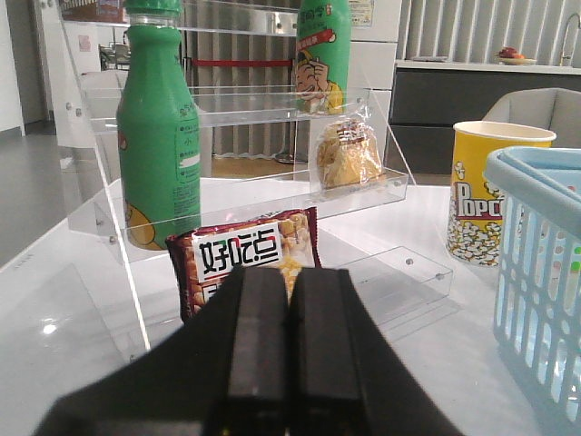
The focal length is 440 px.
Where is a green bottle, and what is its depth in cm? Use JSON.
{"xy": [160, 136], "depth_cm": 35.2}
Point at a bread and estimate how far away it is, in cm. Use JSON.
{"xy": [347, 154], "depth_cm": 50.7}
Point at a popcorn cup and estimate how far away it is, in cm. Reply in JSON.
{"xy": [490, 194], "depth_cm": 57.0}
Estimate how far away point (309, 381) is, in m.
0.073
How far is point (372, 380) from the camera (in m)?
0.074
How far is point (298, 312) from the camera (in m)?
0.094
